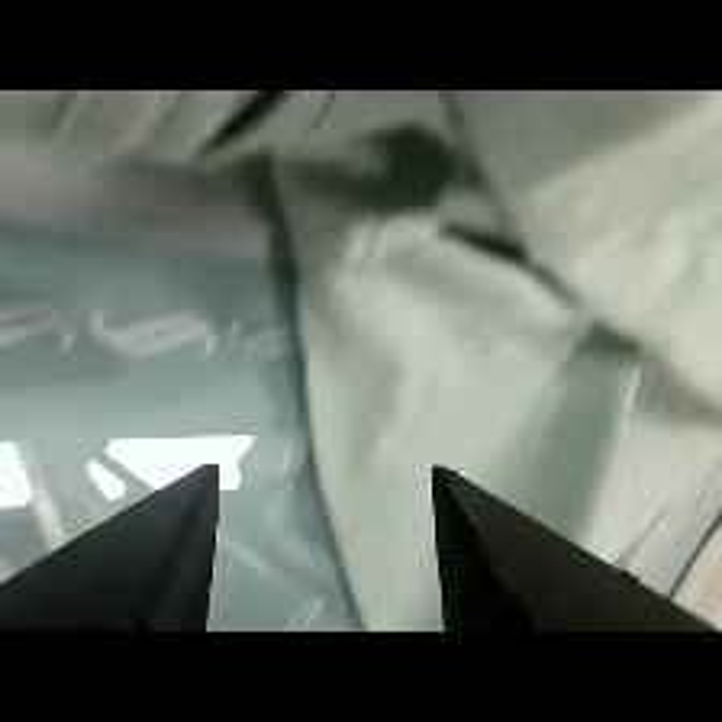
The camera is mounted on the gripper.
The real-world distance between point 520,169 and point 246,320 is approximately 0.099 meters.
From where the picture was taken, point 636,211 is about 0.289 meters away.
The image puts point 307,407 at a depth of 0.221 meters.
